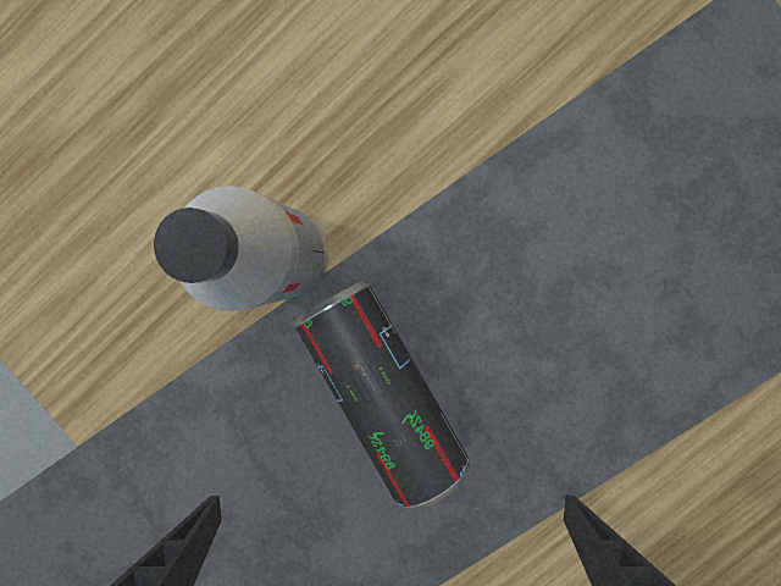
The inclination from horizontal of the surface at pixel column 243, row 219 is 58°.
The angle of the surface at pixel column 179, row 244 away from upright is 90°.
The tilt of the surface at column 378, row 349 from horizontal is 35°.
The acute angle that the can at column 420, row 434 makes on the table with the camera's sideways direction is 60°.
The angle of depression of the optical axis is 85°.
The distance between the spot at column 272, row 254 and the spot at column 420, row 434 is 13 cm.
